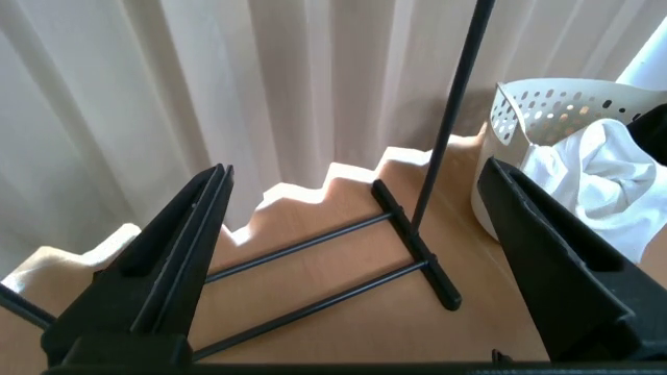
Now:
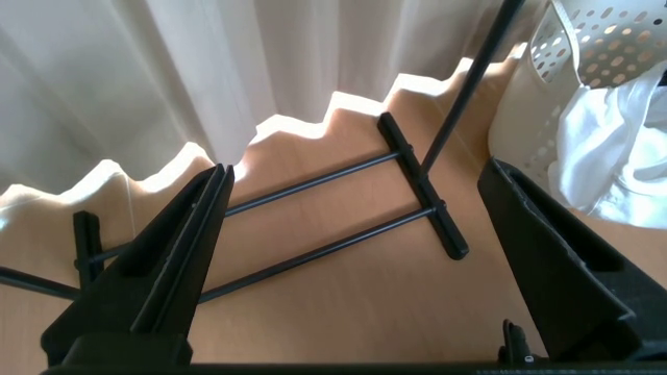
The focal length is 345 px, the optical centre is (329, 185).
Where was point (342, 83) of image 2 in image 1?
[338, 155]
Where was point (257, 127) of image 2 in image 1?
[264, 194]
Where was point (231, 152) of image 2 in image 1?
[240, 215]
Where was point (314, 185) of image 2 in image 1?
[315, 244]
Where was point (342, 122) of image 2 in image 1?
[339, 189]
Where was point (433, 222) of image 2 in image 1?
[426, 274]
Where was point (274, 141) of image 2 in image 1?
[279, 206]
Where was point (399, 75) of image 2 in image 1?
[387, 148]
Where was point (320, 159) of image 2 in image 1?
[320, 221]
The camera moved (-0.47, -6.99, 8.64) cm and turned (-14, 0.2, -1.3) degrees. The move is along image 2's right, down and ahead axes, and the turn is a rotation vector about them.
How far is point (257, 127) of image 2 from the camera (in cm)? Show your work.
In image 1: (264, 194)
Lens distortion: small
Without the rotation = (264, 194) rotated by (14, -0.2, 1.3) degrees = (262, 107)
Parallax in y = 107 - 127 = -20 px
Pixels from centre = 107 - 185 = -78 px
Depth = (focal length · move down - pixels from centre · move ahead) / parallax = (345 · (-6.99) - (-78) · 8.64) / (-20) = (-2411.55 - (-673.92)) / (-20) = -1737.63 / (-20) = 86.9 cm
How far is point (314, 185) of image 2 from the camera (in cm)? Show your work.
In image 1: (315, 244)
Lens distortion: small
Without the rotation = (315, 244) rotated by (14, -0.2, 1.3) degrees = (314, 159)
Parallax in y = 159 - 185 = -26 px
Pixels from centre = 159 - 185 = -26 px
Depth = (focal length · move down - pixels from centre · move ahead) / parallax = (345 · (-6.99) - (-26) · 8.64) / (-26) = (-2411.55 - (-224.64)) / (-26) = -2186.91 / (-26) = 84.1 cm
